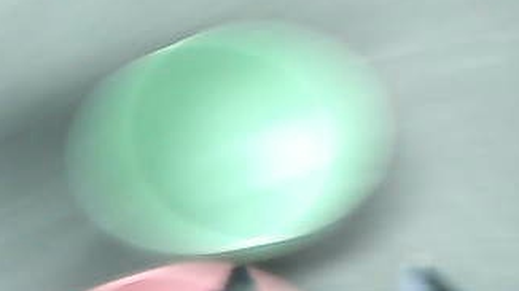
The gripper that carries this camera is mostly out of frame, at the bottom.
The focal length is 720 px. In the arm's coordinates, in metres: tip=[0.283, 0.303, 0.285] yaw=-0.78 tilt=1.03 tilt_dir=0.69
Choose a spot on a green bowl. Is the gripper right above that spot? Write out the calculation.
Green bowl: pixel (228, 137)
Going straight down, the gripper lands: below the image
Offset right in the image ≈ -0.024 m
Offset up in the image ≈ 0.217 m
Image right, in the arm's axes = (cos(yaw), sin(yaw)) = (cos(-0.78), sin(-0.78)) = (0.711, -0.703)
Image up, in the arm's axes = (-sin(yaw), cos(yaw)) = (0.703, 0.711)
Move = offset right · image right + offset up · image up = -0.024 · (0.711, -0.703) + 0.217 · (0.703, 0.711) = (0.135, 0.171) m
New position = tip + move = (0.283, 0.303) + (0.135, 0.171) = (0.418, 0.474) m
Distance to move = √(0.135² + 0.171²) = 0.218 m
Lined up (within 0.02 m)? 0.218 ≥ 0.02, so no
